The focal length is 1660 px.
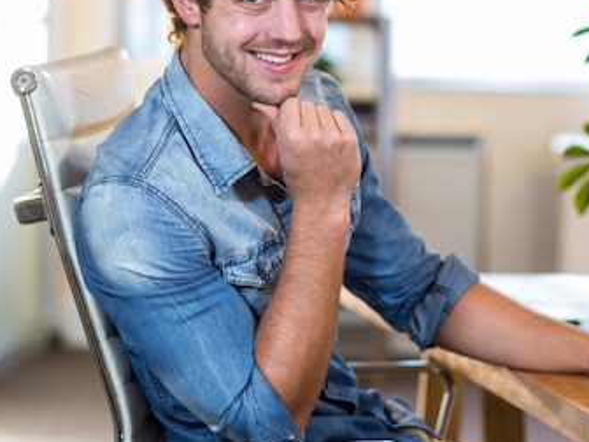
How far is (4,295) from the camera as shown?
18.0 feet

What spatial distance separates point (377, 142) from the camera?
5445 millimetres

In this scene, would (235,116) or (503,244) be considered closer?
(235,116)

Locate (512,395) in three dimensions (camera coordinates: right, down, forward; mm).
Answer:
(273, 218, 2084)

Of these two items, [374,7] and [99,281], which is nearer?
[99,281]

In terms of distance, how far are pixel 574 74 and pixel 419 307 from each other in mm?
3862

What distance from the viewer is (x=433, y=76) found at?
19.7 feet

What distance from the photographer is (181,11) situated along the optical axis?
6.52 ft

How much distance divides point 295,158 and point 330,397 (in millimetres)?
358

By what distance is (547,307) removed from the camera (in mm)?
2520

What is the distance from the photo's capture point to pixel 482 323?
2.19m

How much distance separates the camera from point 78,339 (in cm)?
593

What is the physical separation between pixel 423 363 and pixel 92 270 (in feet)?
2.39

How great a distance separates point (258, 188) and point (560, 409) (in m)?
0.43

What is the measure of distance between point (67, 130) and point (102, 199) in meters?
0.23

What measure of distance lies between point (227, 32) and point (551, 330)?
22.7 inches

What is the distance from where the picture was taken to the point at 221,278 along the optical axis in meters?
1.81

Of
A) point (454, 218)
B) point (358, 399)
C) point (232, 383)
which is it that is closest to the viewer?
point (232, 383)

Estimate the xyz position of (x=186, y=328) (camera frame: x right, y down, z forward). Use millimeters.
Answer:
(-113, 113, 1752)

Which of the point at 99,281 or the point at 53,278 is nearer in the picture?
the point at 99,281

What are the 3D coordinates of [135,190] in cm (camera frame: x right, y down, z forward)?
(-17, -3, 180)

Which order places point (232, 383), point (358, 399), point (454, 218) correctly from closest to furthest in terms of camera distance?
1. point (232, 383)
2. point (358, 399)
3. point (454, 218)

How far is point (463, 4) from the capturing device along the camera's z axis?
5969 millimetres
